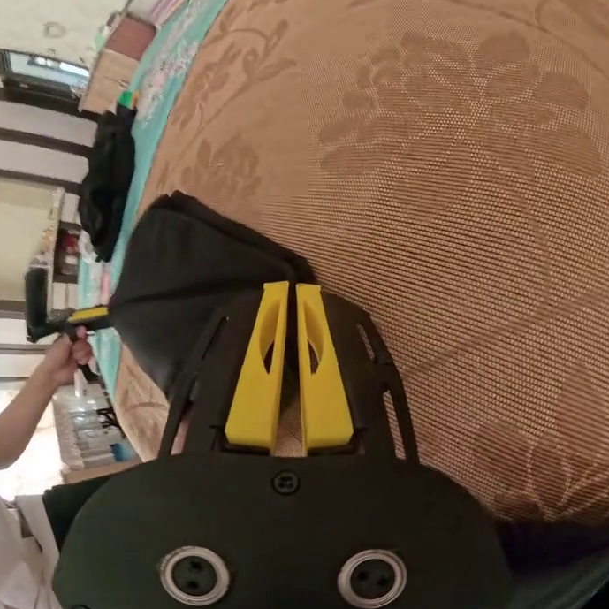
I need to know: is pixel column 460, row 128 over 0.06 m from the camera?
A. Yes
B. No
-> A. Yes
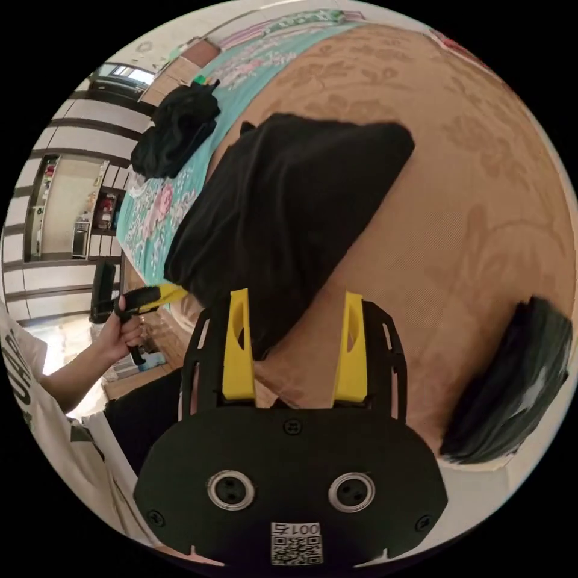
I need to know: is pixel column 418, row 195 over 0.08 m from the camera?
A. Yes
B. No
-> A. Yes
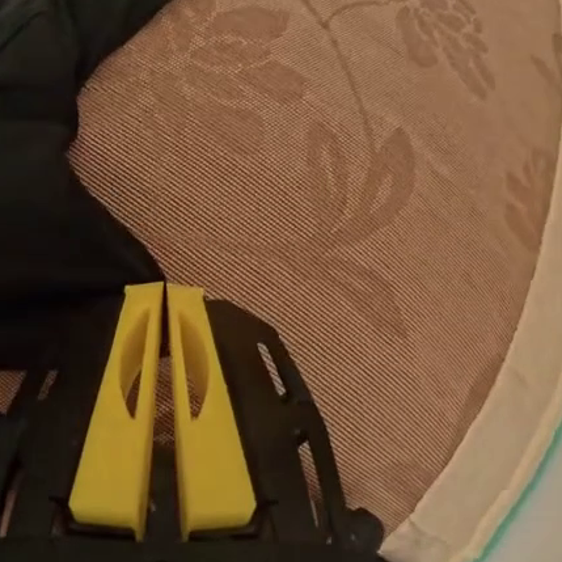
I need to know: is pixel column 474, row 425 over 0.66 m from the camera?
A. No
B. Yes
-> A. No
